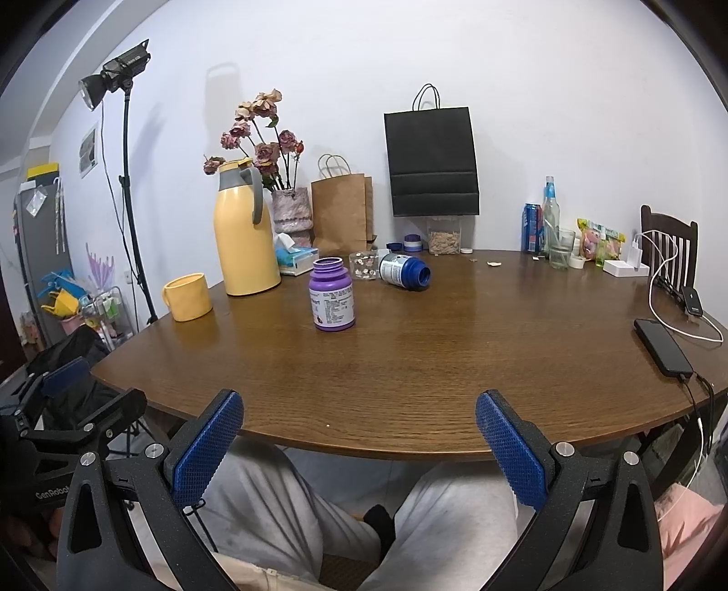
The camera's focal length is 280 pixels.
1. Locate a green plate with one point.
No green plate in this image
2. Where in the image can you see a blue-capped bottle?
column 404, row 270
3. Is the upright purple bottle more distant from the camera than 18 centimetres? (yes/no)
Yes
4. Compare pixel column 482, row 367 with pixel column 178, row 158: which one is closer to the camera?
Pixel column 482, row 367
